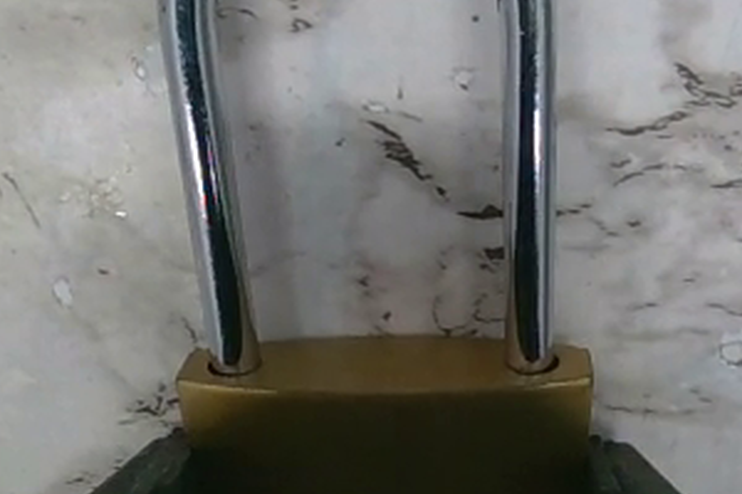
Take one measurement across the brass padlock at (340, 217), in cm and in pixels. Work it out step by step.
Real size ~ 4.7 cm
Endpoints: (190, 225), (553, 206)
Apparent size = sqrt((553 - 190)**2 + (225 - 206)**2) = 363 px
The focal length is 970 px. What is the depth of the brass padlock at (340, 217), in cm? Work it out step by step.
Distance = focal length * real size / apparent size = 970 * 4.7 / 363 = 12.6 cm
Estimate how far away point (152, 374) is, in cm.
14.5
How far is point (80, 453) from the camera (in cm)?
15.2
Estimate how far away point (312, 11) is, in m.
0.120
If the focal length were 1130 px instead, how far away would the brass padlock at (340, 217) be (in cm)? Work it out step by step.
Distance = focal length * real size / apparent size = 1130 * 4.7 / 363 = 14.6 cm
